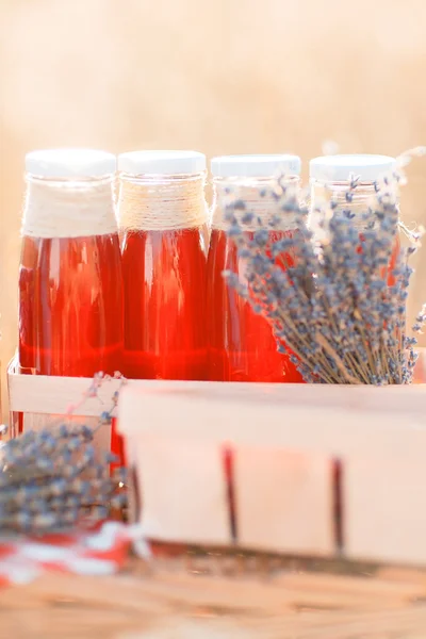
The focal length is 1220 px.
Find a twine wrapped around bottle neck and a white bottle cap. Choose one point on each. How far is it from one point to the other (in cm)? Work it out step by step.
Twine wrapped around bottle neck: at (68, 208), depth ≈ 62.2 cm
White bottle cap: at (255, 166), depth ≈ 62.1 cm
Gap in the image plane ≈ 9.8 cm
Depth gap = 62.2 - 62.1 = 0.1 cm
Total distance = √(gap in the image plane² + depth gap²) = √(9.8² + 0.1²) = 9.8 cm
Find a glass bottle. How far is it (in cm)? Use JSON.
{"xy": [69, 266], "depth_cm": 62.8}
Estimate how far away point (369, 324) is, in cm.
59.0
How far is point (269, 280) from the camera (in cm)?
58.7
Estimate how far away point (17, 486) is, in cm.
57.1
